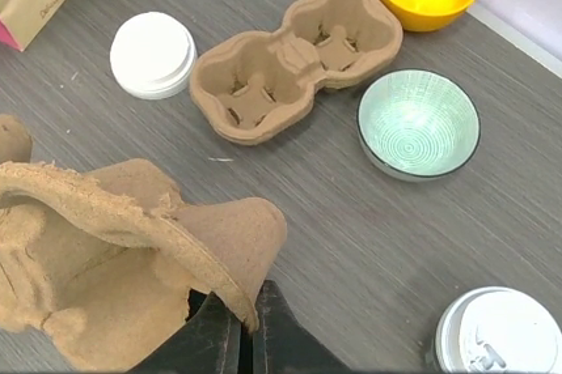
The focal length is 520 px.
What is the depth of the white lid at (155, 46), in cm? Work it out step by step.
Actual size ≈ 9.0 cm
Opposite edges: (139, 97), (166, 15)
Size in the image = √((166 − 139)² + (97 − 15)²) = 86 px
Distance from the camera = focal length × actual size ÷ size in the image = 520 × 9.0 ÷ 86 = 54.4 cm
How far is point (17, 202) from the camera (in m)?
0.141
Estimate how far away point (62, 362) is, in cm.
44.6
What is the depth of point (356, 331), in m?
0.458
